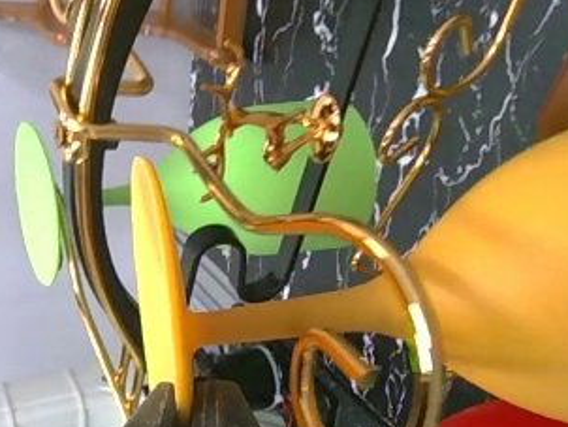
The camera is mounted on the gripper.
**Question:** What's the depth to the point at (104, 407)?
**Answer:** Close to 622 mm.

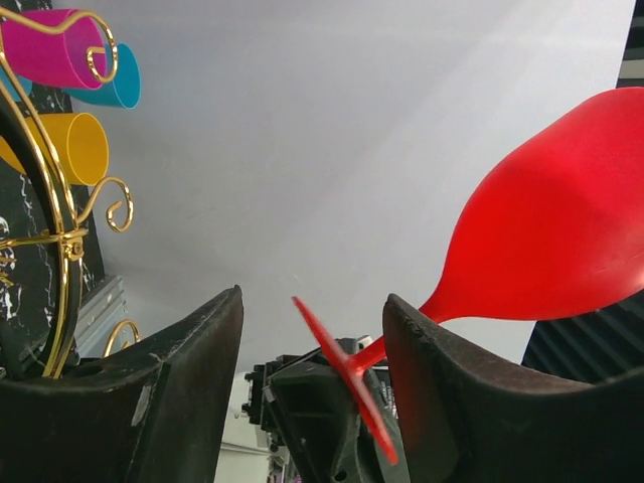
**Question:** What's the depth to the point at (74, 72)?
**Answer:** Close to 431 mm.

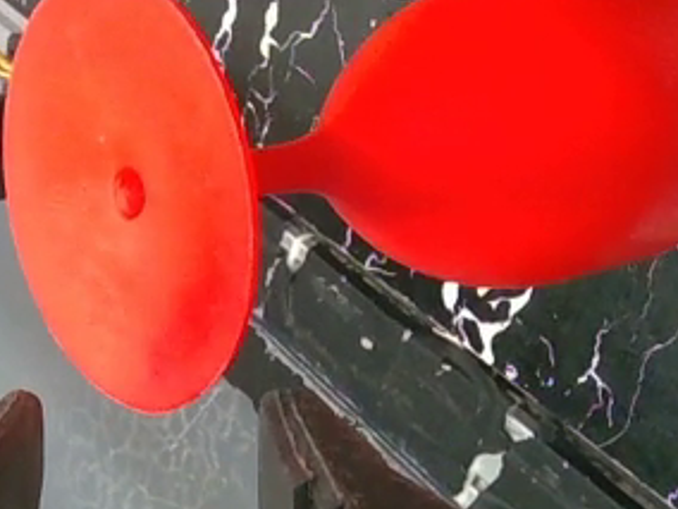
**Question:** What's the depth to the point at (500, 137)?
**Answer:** Close to 214 mm.

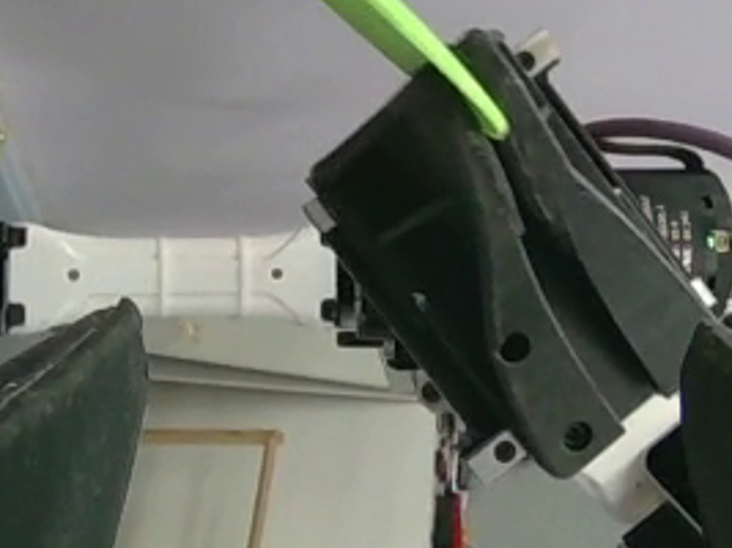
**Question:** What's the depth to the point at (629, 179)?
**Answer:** Close to 365 mm.

